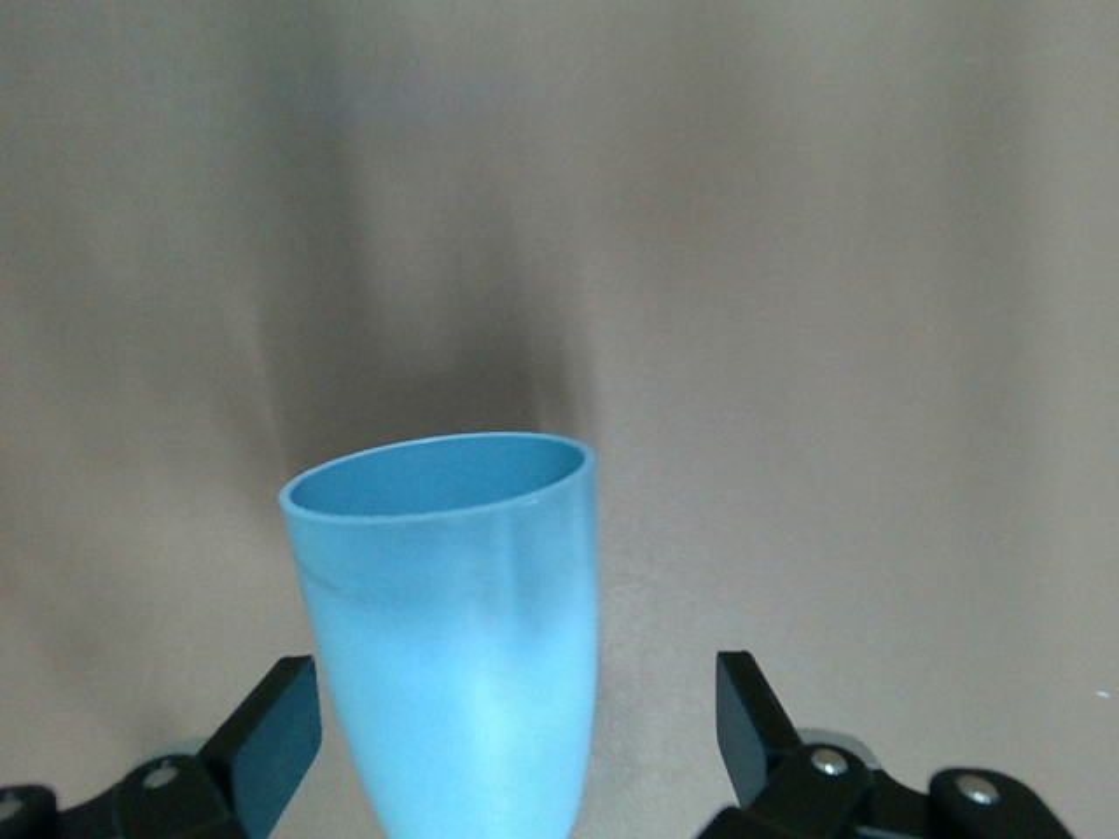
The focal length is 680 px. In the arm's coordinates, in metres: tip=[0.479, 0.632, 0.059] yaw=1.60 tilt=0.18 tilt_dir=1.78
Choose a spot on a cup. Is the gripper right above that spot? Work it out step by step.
Cup: at (444, 551)
Where the gripper would land: (519, 668)
Gap right in the picture ≈ -0.017 m
Gap up in the picture ≈ 0.036 m
Picture right, in the arm's axes = (cos(yaw), sin(yaw)) = (cos(1.60), sin(1.60)) = (-0.029, 1.000)
Picture up, in the arm's axes = (-sin(yaw), cos(yaw)) = (-1.000, -0.029)
Move = gap right × picture right + gap up × picture up = -0.017 × (-0.029, 1.000) + 0.036 × (-1.000, -0.029) = (-0.036, -0.018) m
Goal = tip + move = (0.479, 0.632) + (-0.036, -0.018) = (0.443, 0.614) m
Distance to move = √((-0.036)² + (-0.018)²) = 0.040 m
Lined up (within 0.02 m)? 0.040 ≥ 0.02, so no
